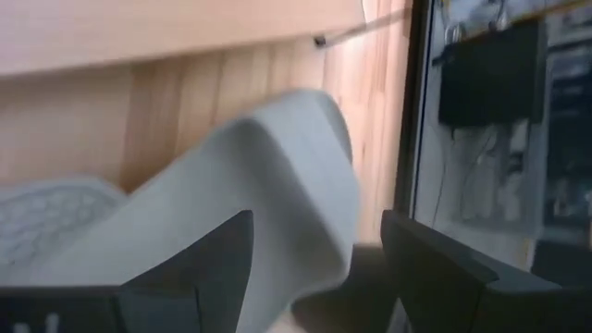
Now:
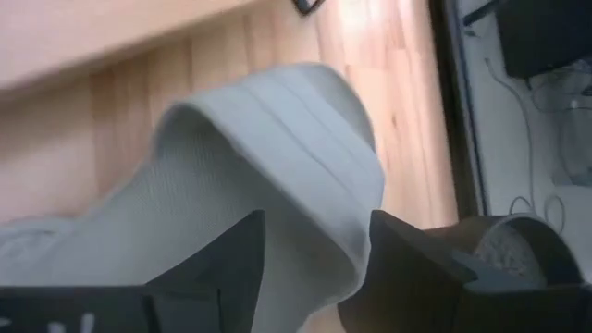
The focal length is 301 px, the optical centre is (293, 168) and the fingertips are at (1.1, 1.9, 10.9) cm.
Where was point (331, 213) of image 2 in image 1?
[334, 213]
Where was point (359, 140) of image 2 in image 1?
[347, 160]
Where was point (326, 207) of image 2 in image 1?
[332, 208]
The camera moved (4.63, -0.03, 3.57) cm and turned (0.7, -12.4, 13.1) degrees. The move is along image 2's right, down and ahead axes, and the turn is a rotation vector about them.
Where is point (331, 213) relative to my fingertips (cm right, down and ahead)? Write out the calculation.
In image 1: (334, 213)
Lens distortion: small
Without the rotation = (334, 213) rotated by (-0.7, 12.4, -13.1) degrees = (413, 201)
Parallax in x = 413 - 331 = 82 px
Pixels from centre = 413 - 293 = 120 px
Depth = (focal length · move right - pixels from centre · move ahead) / parallax = (301 · 4.63 - 120 · 3.57) / 82 = (1393.63 - 428.4) / 82 = 965.23 / 82 = 11.8 cm
Right of the camera = (x - centre x) · depth / focal length = (331 - 293) · 11.8 / 301 = 1.5 cm
Down from the camera = (y - centre y) · depth / focal length = (213 - 168) · 11.8 / 301 = 1.8 cm
From the fingertips = (right, down, depth) - fingertips = (1.5, 1.8, 11.8) - (1.1, 1.9, 10.9) = (0.4, -0.1, 0.9) cm
Between the fingers? maybe
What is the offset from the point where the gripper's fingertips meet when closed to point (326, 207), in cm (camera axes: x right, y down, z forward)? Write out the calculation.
In image 1: (332, 208)
Lens distortion: small
Without the rotation = (332, 208) rotated by (-0.7, 12.4, -13.1) degrees = (410, 196)
Parallax in x = 410 - 326 = 84 px
Pixels from centre = 410 - 293 = 117 px
Depth = (focal length · move right - pixels from centre · move ahead) / parallax = (301 · 4.63 - 117 · 3.57) / 84 = (1393.63 - 417.69) / 84 = 975.94 / 84 = 11.6 cm
Right of the camera = (x - centre x) · depth / focal length = (326 - 293) · 11.6 / 301 = 1.3 cm
Down from the camera = (y - centre y) · depth / focal length = (207 - 168) · 11.6 / 301 = 1.5 cm
From the fingertips = (right, down, depth) - fingertips = (1.3, 1.5, 11.6) - (1.1, 1.9, 10.9) = (0.2, -0.4, 0.7) cm
Between the fingers? maybe
